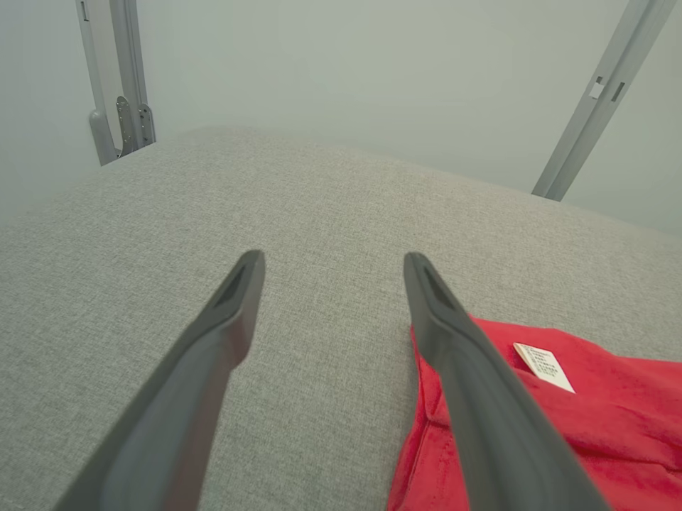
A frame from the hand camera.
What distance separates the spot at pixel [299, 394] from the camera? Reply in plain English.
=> Along the camera's viewing axis, the spot at pixel [299, 394] is 19.5 cm out.
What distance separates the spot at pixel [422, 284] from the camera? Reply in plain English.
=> Along the camera's viewing axis, the spot at pixel [422, 284] is 9.0 cm out.
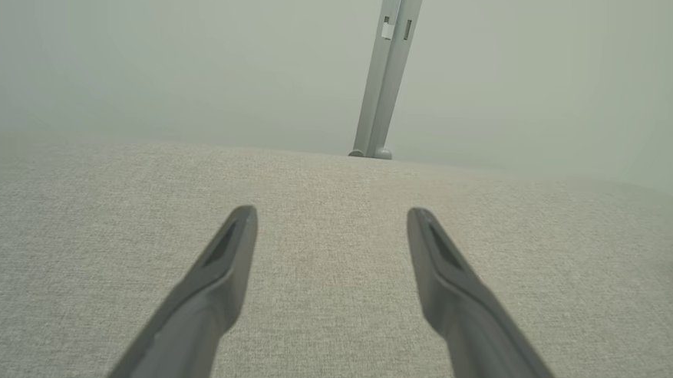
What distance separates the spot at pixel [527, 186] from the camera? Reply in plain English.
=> Along the camera's viewing axis, the spot at pixel [527, 186] is 46.9 cm out.
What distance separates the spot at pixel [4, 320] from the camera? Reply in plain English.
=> Along the camera's viewing axis, the spot at pixel [4, 320] is 19.3 cm out.
